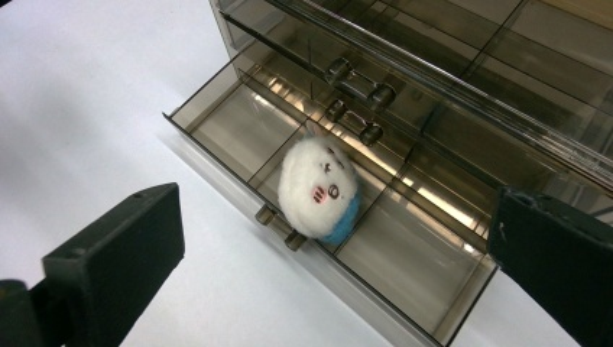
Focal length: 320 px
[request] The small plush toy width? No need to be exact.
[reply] Roughly 5 cm.
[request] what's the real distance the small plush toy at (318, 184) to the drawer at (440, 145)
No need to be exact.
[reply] Roughly 6 cm.
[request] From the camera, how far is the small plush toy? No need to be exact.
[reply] Roughly 17 cm.
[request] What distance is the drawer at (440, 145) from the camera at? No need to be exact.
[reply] Roughly 15 cm.
